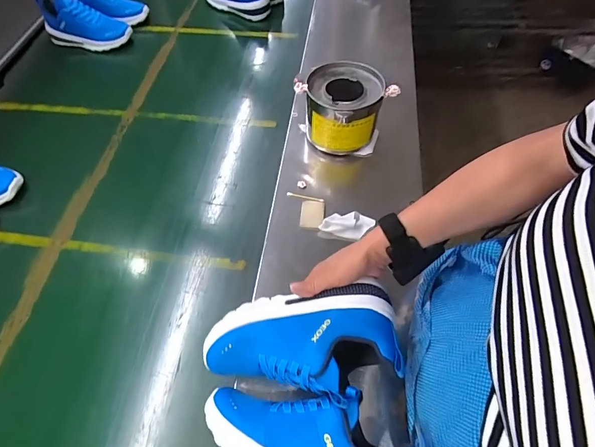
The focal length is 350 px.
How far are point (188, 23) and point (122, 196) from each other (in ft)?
2.11

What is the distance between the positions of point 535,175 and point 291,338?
0.29 m

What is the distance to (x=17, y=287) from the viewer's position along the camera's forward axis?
597 mm

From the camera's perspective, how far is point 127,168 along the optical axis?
0.65 meters

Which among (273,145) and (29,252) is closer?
(29,252)

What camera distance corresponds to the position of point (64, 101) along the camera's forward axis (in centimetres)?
112.1

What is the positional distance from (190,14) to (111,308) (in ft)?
2.84

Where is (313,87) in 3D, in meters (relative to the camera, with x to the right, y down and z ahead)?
(0.028, -0.249, 0.650)

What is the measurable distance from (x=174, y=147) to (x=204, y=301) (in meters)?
0.33

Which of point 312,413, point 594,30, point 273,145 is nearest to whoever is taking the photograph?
point 312,413

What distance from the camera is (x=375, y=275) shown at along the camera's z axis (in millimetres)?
433

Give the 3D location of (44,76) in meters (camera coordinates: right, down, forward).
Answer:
(-0.774, -0.446, 1.048)

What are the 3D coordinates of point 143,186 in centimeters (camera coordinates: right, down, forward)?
(-29.3, -7.0, 66.0)

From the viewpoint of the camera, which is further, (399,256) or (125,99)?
(125,99)

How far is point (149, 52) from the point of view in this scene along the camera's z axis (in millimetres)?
1005

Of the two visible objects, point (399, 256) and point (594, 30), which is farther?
point (594, 30)

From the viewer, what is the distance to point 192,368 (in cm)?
51.2

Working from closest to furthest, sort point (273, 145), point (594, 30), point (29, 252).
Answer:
point (29, 252), point (273, 145), point (594, 30)

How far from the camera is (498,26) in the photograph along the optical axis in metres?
1.67

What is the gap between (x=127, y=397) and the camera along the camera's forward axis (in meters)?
0.50

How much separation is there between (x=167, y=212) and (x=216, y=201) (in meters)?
0.10

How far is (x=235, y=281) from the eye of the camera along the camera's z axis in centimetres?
59.0

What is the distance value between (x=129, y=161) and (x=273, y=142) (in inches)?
11.57
